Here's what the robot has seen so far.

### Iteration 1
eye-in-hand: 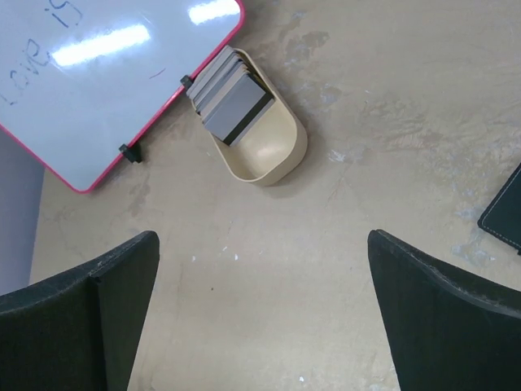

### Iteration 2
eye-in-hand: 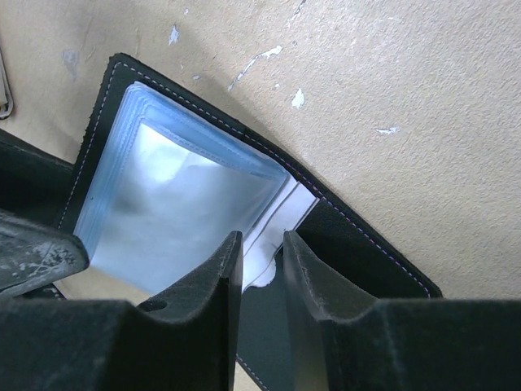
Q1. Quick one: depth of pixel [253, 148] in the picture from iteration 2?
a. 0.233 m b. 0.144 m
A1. b.

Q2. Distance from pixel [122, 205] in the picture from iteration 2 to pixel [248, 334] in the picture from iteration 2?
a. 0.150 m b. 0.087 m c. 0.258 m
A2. b.

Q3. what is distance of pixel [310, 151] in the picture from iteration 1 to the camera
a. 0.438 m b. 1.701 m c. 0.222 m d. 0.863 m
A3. a.

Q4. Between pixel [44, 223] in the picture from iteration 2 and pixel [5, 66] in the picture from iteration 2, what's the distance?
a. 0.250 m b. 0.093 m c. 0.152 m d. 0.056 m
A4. c.

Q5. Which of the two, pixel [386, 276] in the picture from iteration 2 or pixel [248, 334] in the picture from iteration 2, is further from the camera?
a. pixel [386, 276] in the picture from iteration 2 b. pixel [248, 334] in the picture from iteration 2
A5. b.

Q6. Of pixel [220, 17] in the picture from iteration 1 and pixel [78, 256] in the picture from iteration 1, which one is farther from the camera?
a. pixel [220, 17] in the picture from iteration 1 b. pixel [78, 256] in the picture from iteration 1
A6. b.

